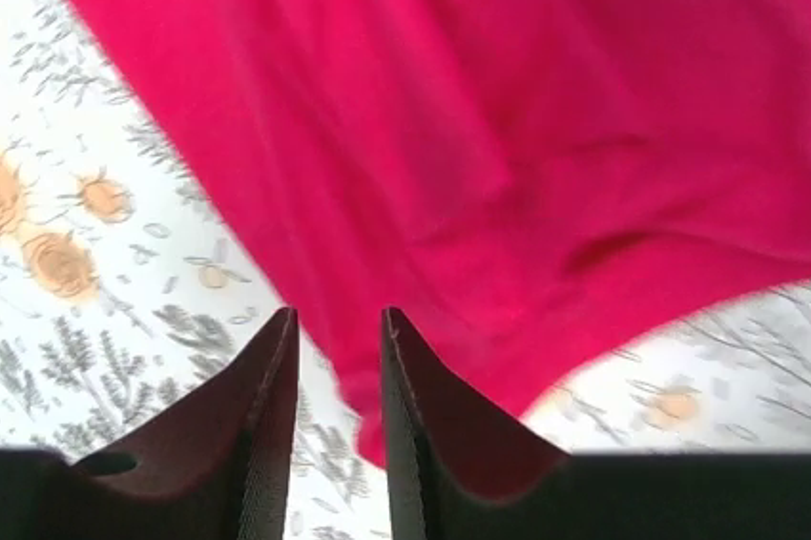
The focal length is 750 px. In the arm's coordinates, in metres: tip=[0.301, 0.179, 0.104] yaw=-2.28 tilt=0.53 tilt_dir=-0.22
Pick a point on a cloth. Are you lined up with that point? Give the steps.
Cloth: pixel (544, 56)
Going straight down, the gripper lands at: (404, 203)
Offset right in the image: about 0.034 m
Offset up in the image: about 0.041 m
Image right, in the arm's axes = (cos(yaw), sin(yaw)) = (cos(-2.28), sin(-2.28)) = (-0.651, -0.759)
Image up, in the arm's axes = (-sin(yaw), cos(yaw)) = (0.759, -0.651)
Move = offset right * image right + offset up * image up = 0.034 * (-0.651, -0.759) + 0.041 * (0.759, -0.651) = (0.009, -0.052) m
New position = tip + move = (0.301, 0.179) + (0.009, -0.052) = (0.310, 0.127) m
Distance to move = sqrt(0.009^2 + (-0.052)^2) = 0.053 m
Lined up (within 0.02 m)? 0.053 >= 0.02, so no
